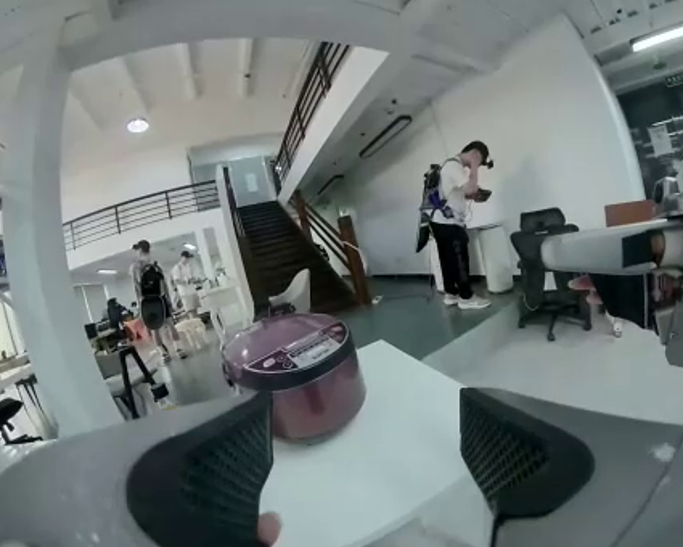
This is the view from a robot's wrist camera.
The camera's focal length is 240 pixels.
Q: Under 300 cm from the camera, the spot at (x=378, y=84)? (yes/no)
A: Yes
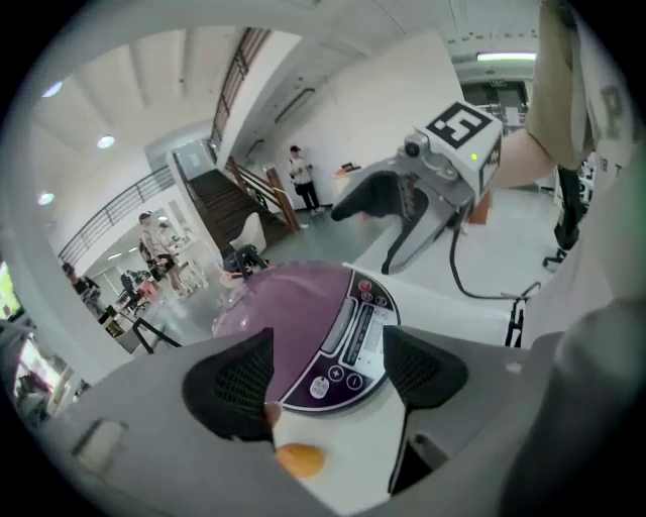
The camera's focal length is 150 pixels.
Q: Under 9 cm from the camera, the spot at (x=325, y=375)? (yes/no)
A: No
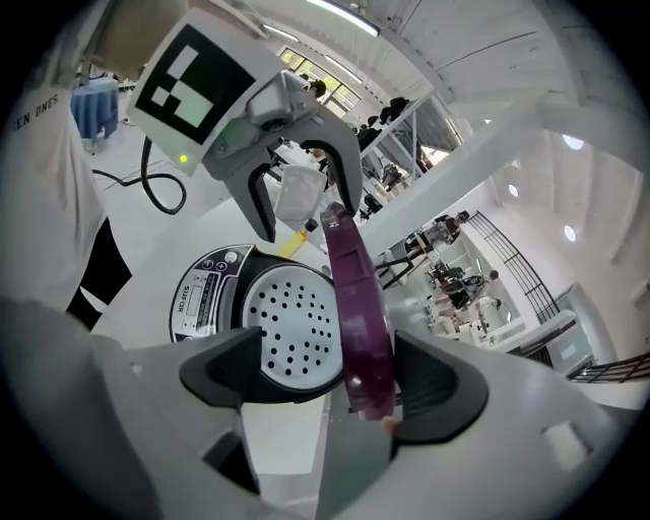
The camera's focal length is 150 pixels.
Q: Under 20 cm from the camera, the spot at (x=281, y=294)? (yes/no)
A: No
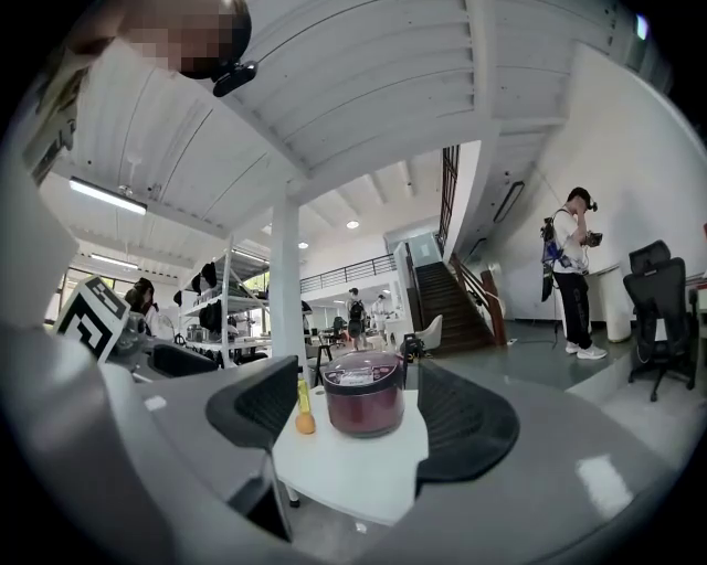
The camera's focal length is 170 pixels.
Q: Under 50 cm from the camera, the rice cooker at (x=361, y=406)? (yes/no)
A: Yes
